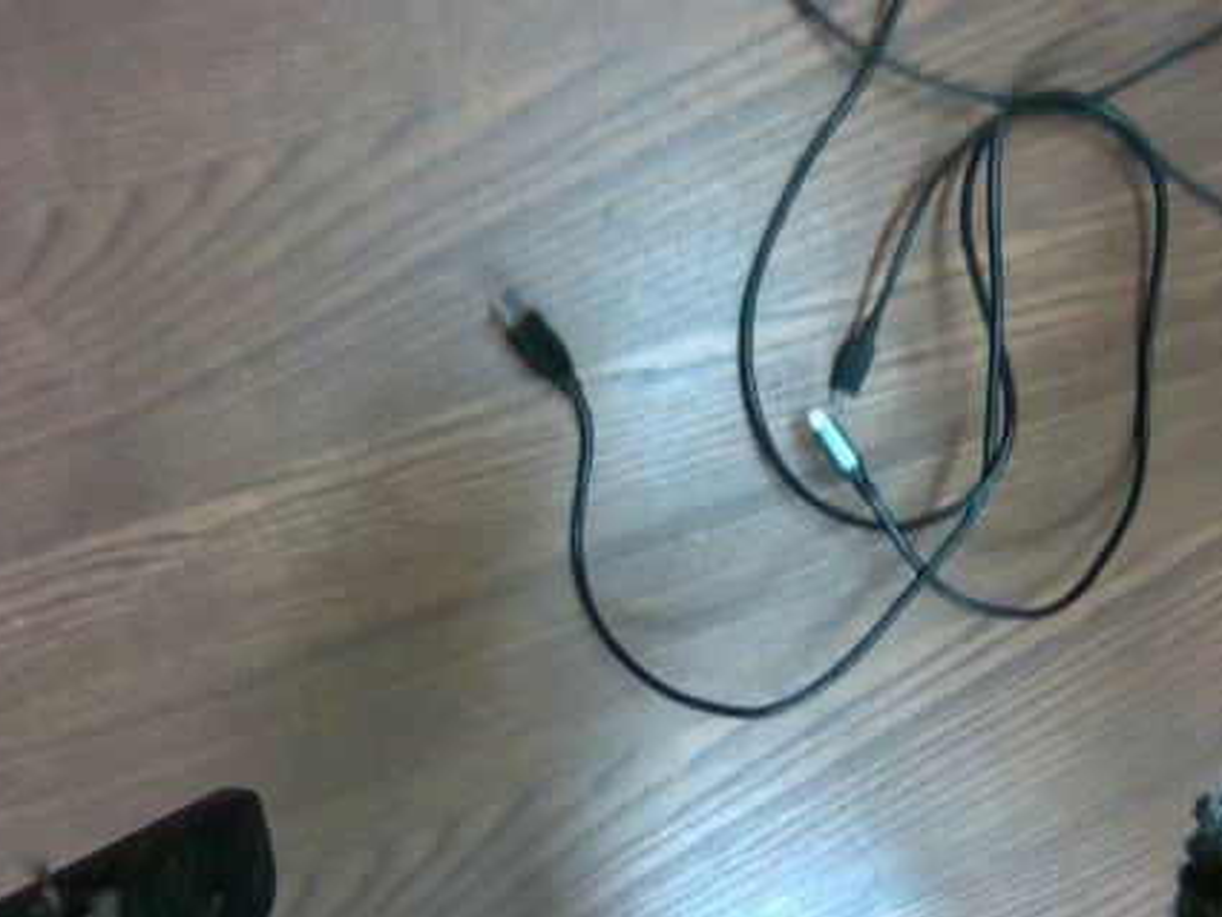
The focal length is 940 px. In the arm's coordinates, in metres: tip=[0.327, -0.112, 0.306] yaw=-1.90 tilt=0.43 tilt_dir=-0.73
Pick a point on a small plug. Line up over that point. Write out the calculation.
Small plug: at (521, 326)
Going straight down, the gripper lands at: (608, 550)
Error right in the image ≈ -0.036 m
Error up in the image ≈ 0.093 m
Image right, in the arm's axes = (cos(yaw), sin(yaw)) = (cos(-1.90), sin(-1.90)) = (-0.323, -0.946)
Image up, in the arm's axes = (-sin(yaw), cos(yaw)) = (0.946, -0.323)
Move = error right × image right + error up × image up = -0.036 × (-0.323, -0.946) + 0.093 × (0.946, -0.323) = (0.100, 0.004) m
Goal = tip + move = (0.327, -0.112) + (0.100, 0.004) = (0.427, -0.108) m
Length of the move = √(0.100² + 0.004²) = 0.100 m
Lined up before the move (within 0.02 m)? 0.100 ≥ 0.02, so no
